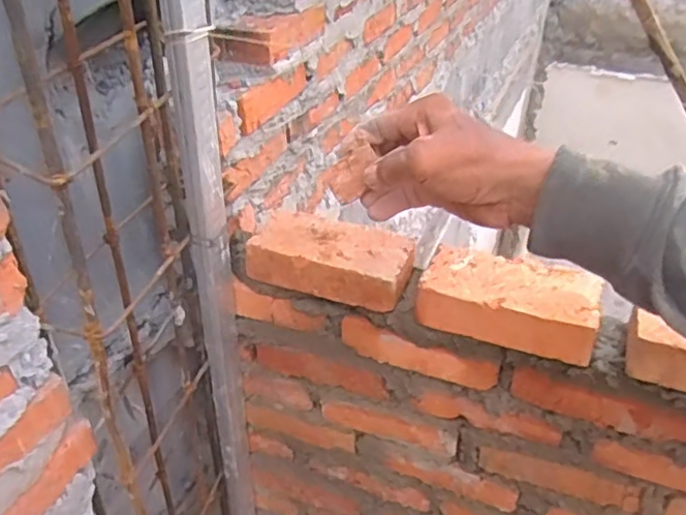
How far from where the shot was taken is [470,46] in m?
1.483

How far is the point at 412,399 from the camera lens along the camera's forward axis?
2.075 ft

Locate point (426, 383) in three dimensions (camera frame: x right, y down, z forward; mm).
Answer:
(81, 123, 612)

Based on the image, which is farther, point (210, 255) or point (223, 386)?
point (223, 386)

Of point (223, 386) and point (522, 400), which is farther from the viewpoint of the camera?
point (223, 386)

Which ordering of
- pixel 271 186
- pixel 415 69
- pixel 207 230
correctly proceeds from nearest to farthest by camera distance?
1. pixel 207 230
2. pixel 271 186
3. pixel 415 69

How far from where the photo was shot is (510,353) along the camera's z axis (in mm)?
557

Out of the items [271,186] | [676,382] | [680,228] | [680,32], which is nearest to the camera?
[680,228]

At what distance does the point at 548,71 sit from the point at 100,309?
252.2 cm

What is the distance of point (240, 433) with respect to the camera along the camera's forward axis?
2.489 feet

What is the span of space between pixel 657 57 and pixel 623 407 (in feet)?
7.346

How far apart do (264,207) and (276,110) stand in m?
0.115

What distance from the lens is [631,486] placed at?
1.937 feet

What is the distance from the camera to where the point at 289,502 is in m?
0.834

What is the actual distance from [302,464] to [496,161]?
520 millimetres

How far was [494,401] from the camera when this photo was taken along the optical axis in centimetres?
59.2

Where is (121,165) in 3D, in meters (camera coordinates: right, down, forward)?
(-0.225, -0.093, 0.630)

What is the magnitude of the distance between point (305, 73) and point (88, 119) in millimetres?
324

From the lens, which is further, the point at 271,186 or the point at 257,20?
the point at 271,186

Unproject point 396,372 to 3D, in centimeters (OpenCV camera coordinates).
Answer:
(5.3, 11.5, 62.3)

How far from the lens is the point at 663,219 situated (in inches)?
13.86

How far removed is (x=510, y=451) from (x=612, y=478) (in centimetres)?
9.4

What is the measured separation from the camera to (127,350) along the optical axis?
2.202 ft
